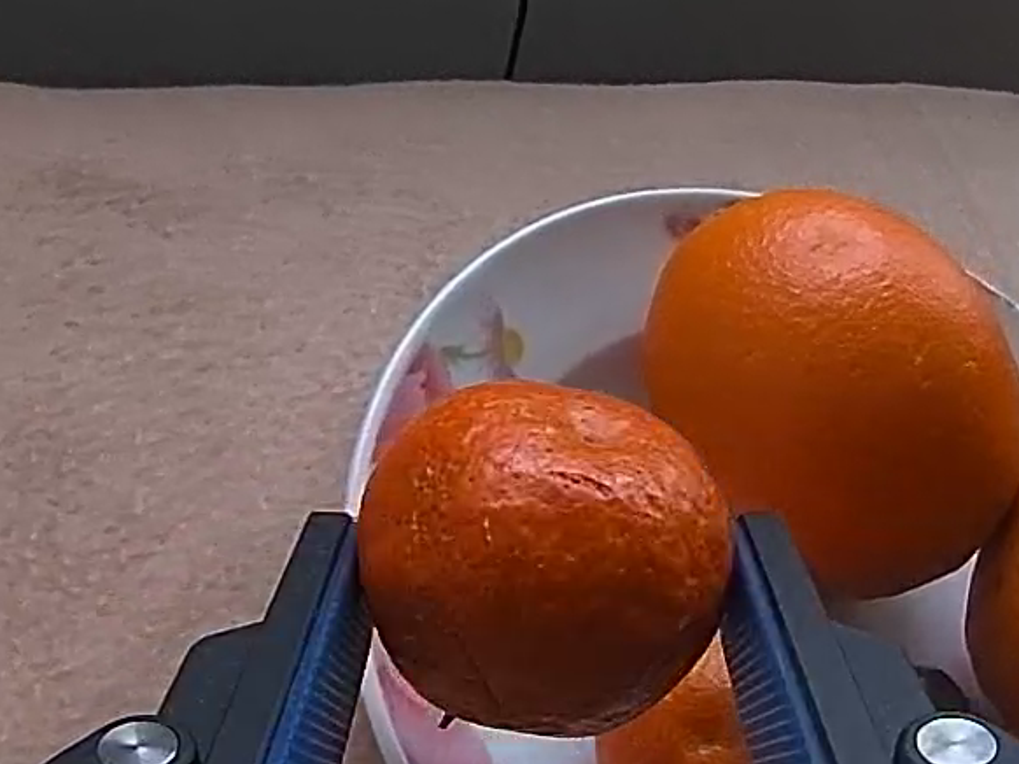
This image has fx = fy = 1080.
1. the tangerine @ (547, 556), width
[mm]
I'd estimate 37 millimetres.
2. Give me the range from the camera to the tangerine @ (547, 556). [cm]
It's 9.8 centimetres away.
